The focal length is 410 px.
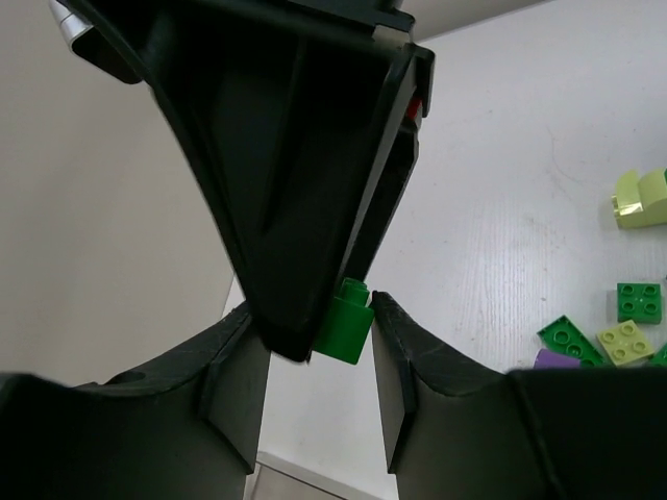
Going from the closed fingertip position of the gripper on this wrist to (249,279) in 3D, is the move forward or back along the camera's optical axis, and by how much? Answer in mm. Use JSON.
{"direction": "back", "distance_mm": 38}

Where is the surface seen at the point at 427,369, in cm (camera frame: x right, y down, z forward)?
(1.7, 2.2, 7.8)

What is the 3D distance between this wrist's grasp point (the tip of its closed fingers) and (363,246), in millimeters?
30

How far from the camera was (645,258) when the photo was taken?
382 mm

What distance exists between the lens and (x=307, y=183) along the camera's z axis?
107mm

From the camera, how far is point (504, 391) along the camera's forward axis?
34 mm

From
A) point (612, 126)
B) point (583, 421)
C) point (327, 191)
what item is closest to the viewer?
point (583, 421)

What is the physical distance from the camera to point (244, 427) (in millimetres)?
97

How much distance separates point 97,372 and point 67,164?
240 mm

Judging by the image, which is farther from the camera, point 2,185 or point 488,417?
point 2,185

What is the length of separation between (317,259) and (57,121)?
1.530 ft

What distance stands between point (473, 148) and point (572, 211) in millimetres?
154

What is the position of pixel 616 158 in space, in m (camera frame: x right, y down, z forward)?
(0.301, -0.104, 0.434)

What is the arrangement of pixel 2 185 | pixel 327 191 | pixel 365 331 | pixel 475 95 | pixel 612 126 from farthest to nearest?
pixel 475 95 → pixel 612 126 → pixel 2 185 → pixel 365 331 → pixel 327 191

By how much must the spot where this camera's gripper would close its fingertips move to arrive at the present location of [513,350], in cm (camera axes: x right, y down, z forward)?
(18.4, 7.9, 25.9)

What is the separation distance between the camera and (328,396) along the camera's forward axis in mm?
490

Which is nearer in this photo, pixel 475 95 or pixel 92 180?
pixel 92 180

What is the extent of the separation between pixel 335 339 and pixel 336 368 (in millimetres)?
390

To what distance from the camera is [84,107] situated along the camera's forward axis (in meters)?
0.462

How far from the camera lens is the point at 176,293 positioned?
0.566 meters

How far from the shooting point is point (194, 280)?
0.593 metres

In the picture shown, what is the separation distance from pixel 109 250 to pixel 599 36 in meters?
0.661

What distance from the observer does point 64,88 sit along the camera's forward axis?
1.452ft

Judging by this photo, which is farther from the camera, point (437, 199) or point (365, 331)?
point (437, 199)

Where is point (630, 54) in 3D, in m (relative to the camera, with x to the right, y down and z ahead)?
(0.347, -0.238, 0.477)

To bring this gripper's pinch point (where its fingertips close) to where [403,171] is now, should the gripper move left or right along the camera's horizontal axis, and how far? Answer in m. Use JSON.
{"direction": "right", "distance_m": 0.033}

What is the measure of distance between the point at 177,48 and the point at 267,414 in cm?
49.6
